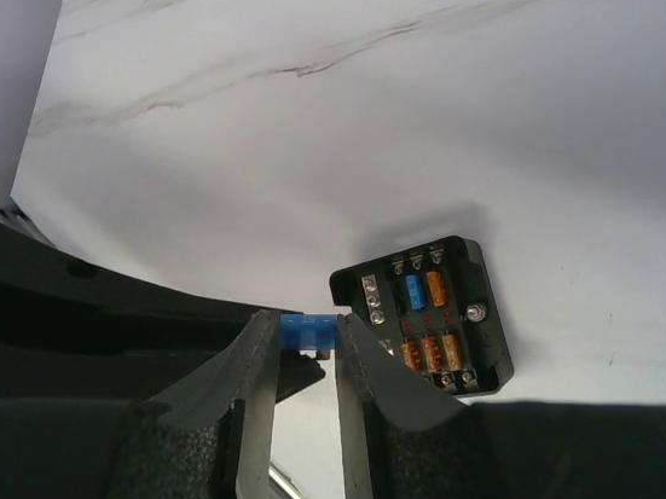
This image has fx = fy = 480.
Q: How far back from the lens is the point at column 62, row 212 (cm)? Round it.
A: Depth: 53 centimetres.
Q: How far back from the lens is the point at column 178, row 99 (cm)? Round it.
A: Depth: 43 centimetres.
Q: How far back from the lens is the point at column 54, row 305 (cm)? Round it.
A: Depth: 14 centimetres.
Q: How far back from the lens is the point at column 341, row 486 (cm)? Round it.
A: Depth: 32 centimetres.
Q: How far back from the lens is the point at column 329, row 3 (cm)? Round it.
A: Depth: 34 centimetres.
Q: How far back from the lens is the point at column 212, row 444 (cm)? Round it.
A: Depth: 4 centimetres.
